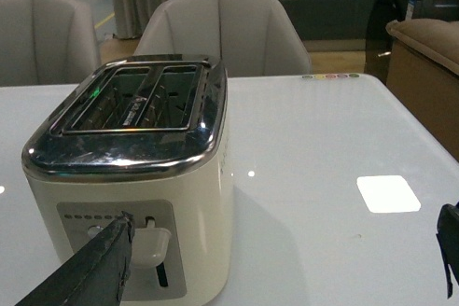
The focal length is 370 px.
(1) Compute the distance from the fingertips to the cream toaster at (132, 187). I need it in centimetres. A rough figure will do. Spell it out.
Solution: eighteen centimetres
